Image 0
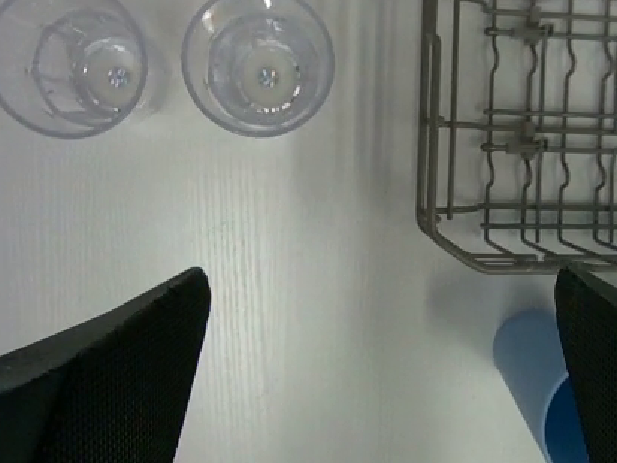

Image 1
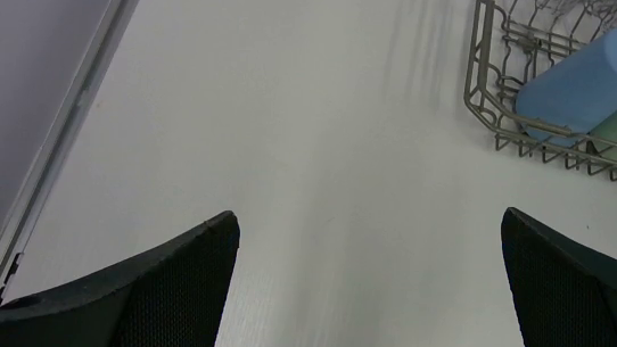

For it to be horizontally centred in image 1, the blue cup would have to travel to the left.
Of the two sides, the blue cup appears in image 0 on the right.
